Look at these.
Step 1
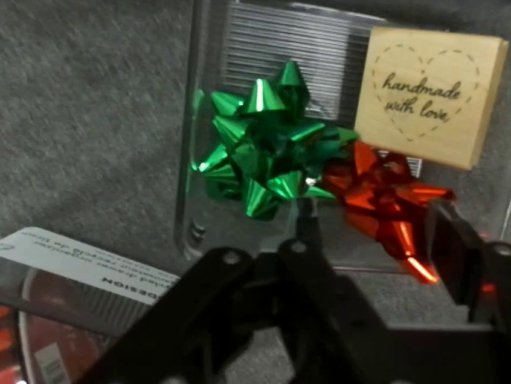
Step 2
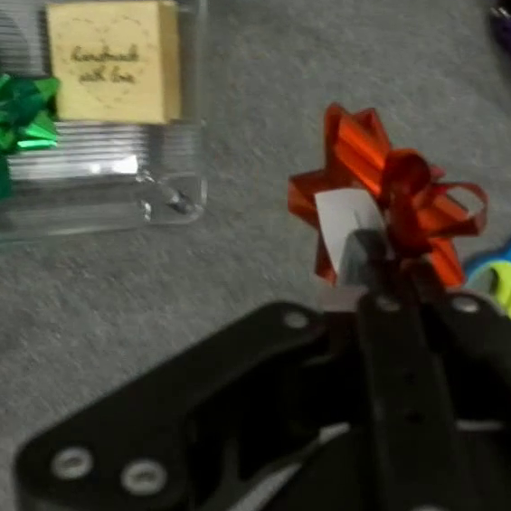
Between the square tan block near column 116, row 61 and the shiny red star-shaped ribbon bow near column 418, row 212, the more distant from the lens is the square tan block.
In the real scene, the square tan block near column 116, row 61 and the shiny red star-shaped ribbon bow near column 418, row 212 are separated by 17.2 cm, point to point.
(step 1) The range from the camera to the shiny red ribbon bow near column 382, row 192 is 17.6 cm.
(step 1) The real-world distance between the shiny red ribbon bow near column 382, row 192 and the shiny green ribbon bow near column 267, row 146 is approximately 5.0 cm.
